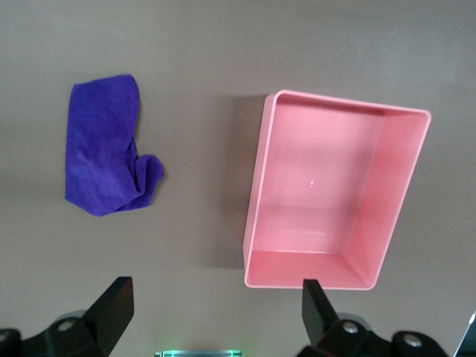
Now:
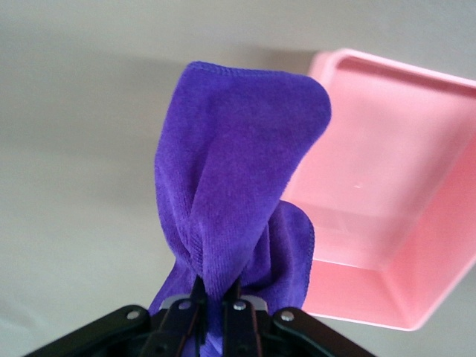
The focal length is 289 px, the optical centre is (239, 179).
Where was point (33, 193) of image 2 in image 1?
[53, 227]
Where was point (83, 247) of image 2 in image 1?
[95, 272]
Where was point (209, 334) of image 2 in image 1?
moved
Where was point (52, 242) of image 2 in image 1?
[67, 272]
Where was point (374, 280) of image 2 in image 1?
[339, 262]
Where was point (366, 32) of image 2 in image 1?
[295, 80]
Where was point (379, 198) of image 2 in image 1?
[328, 194]
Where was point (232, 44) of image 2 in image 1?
[208, 95]
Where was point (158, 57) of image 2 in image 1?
[157, 108]
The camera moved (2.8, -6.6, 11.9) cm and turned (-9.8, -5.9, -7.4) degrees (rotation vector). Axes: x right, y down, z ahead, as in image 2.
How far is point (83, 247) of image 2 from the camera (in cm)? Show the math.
Match in image 1: (95, 272)
Lens distortion: small
With the camera's turn undone = (95, 272) rotated by (9.8, 5.9, 7.4) degrees = (128, 201)
Parallax in y = 201 − 247 = -46 px
Pixels from centre = 201 − 179 = 22 px
Depth = (focal length × move down − pixels from centre × move ahead) / parallax = (289 × (-6.6) − 22 × 11.9) / (-46) = (-1907.4 − 261.8) / (-46) = -2169.2 / (-46) = 47.2 cm
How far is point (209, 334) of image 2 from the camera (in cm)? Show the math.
Match in image 1: it moved, so can't triangulate
Estimated depth ≈ 13.3 cm
